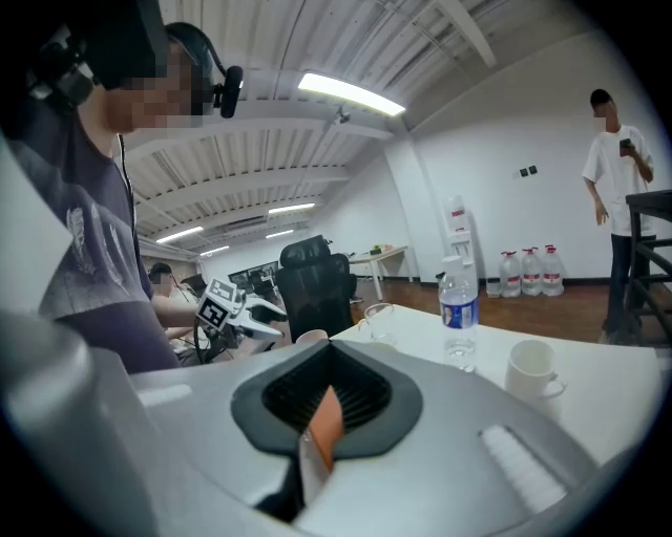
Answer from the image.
**Give me the direct distance from the spot at <214, 245> to the spot at <399, 322>. [metres] Round it.**
5.6 metres

**Give me the direct distance from the spot at <265, 216> to the spot at <235, 189>. [metres] Round it.**
2.1 metres

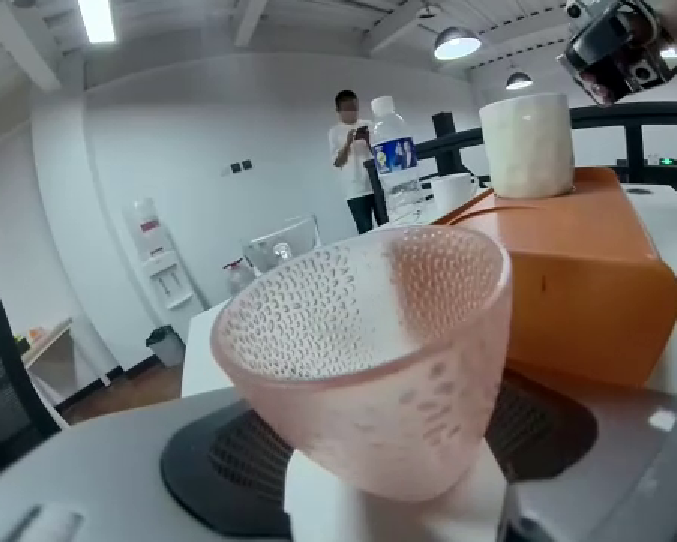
**Give me the direct distance from the spot at <575, 252> to the spot at <439, 150>. [metres] Round it.**
1.2 metres

**Give me the direct distance from the spot at <361, 173> to the spot at <278, 59>. [metres] Round it.**
1.9 metres

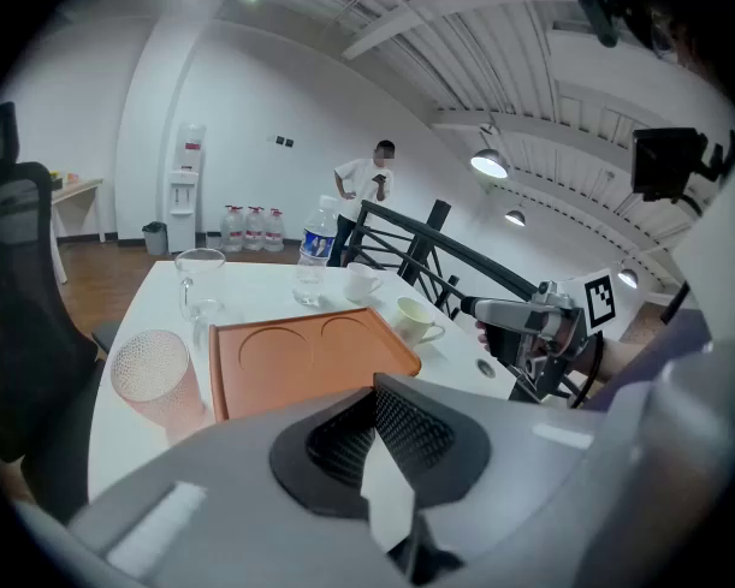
**Give me the direct distance from the spot at <284, 336> to the spot at <499, 272>. [metres] Round it.**
0.9 metres

**Give me the direct distance from the spot at <387, 370> to the spot at <472, 147>. [metres] Round it.**
4.3 metres

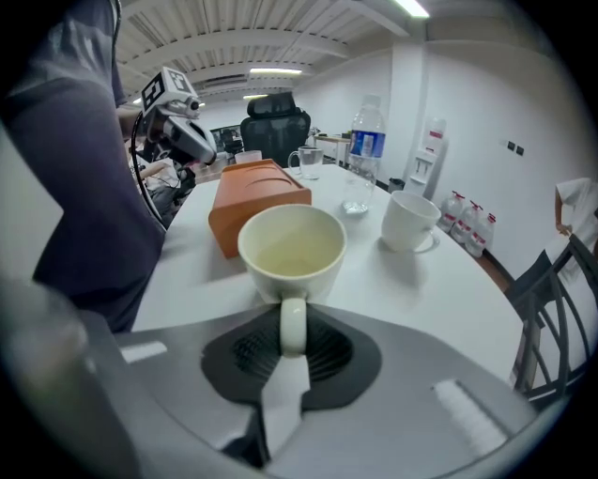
**Give me the direct distance from the spot at <176, 276> to the spot at <285, 365>. [metres] Round it.**
0.2 metres

**Give me the direct distance from the spot at <360, 295> to the spot at <265, 121>. [metres] Round it.**
1.1 metres

